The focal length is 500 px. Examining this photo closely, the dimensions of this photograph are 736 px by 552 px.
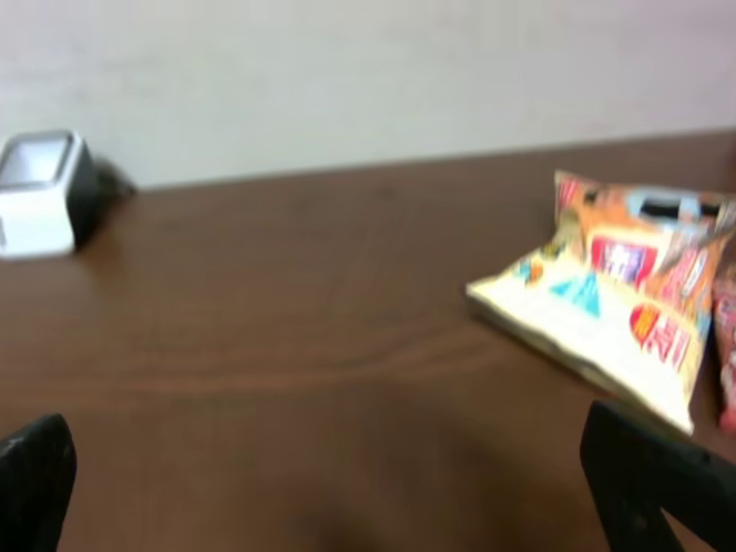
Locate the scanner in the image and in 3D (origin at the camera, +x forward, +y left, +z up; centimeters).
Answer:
[34,193], at (42.8, 30.8, 7.6)

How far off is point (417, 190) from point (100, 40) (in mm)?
366

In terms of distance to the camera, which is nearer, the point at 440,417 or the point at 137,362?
the point at 440,417

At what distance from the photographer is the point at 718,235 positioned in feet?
1.180

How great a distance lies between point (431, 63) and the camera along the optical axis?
0.565 metres

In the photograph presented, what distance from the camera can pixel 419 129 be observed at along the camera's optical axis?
0.604 meters

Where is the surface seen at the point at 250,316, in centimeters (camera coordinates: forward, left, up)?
(37.8, 9.1, -3.1)

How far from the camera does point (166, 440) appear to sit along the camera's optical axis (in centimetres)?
28.3

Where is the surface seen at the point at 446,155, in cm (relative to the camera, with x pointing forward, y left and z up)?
(63.0, -9.6, 15.0)

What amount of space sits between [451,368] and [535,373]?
0.052 meters

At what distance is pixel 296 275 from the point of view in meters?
0.425

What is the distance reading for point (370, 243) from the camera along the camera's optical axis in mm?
467

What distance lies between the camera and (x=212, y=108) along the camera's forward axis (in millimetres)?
542

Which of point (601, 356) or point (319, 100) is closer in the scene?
point (601, 356)

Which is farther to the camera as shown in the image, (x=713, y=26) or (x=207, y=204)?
(x=713, y=26)

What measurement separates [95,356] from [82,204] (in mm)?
215

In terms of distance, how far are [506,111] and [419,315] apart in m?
0.351

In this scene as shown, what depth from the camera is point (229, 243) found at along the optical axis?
473 millimetres

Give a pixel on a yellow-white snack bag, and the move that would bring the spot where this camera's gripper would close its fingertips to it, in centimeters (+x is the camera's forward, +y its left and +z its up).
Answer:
(615, 292), offset (21.7, -15.6, 2.5)
